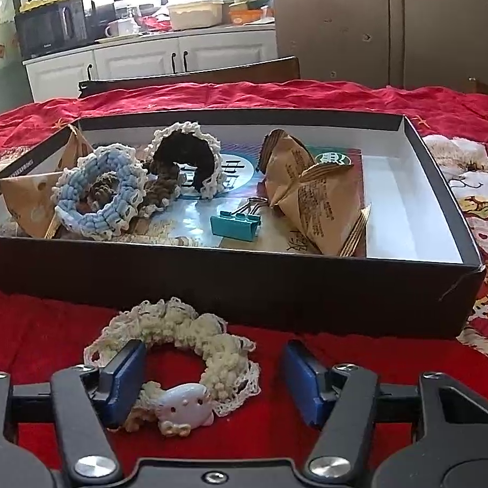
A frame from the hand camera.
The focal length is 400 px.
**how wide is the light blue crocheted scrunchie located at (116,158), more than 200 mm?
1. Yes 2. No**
2

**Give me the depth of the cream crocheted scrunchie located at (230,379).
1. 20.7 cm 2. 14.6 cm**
2

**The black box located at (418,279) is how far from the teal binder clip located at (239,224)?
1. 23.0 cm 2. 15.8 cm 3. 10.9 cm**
3

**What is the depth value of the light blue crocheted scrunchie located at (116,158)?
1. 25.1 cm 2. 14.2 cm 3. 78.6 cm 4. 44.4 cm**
1

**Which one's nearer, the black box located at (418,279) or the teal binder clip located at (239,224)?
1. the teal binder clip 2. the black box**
2

